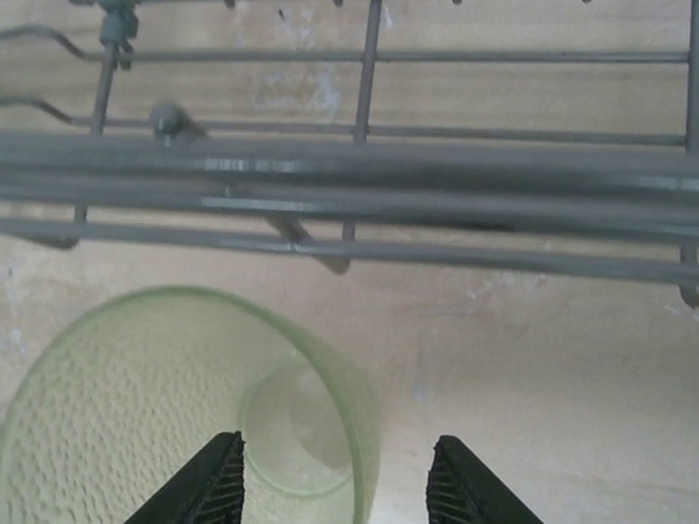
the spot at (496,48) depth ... 0.23 m.
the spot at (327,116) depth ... 0.24 m.
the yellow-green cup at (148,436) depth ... 0.15 m.
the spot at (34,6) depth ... 0.27 m.
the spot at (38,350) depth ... 0.24 m.
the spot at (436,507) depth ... 0.09 m.
